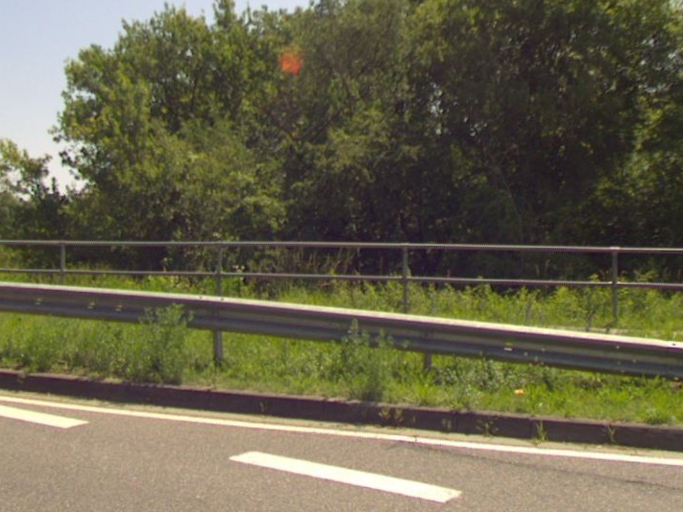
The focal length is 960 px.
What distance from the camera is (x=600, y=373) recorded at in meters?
8.10

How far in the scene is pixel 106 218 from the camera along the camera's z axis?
81.8 ft

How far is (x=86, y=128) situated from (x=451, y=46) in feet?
39.5

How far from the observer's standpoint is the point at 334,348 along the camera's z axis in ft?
27.9

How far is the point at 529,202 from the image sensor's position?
25530mm

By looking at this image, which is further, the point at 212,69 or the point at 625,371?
the point at 212,69

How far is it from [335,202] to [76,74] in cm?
1344

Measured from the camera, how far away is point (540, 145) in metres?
23.8

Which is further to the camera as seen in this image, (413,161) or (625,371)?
(413,161)

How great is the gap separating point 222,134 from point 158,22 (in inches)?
169

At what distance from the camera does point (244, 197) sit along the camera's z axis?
2440 cm

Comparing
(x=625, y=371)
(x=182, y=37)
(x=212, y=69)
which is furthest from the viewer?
(x=212, y=69)

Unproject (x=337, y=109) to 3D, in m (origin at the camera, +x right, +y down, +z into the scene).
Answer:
(-0.14, -3.66, 24.79)

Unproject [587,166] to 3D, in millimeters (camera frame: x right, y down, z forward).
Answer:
(5907, -2140, 24216)

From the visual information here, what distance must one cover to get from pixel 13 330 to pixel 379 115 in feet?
49.9

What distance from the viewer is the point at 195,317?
28.5 ft

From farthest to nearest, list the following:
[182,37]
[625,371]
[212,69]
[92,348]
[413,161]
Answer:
[212,69] → [182,37] → [413,161] → [92,348] → [625,371]

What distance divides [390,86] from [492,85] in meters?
8.35

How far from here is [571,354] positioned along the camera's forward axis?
8007 mm

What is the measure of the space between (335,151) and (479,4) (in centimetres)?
483

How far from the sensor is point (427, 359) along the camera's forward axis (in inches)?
329

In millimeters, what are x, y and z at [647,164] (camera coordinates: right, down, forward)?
(8577, -2559, 28389)
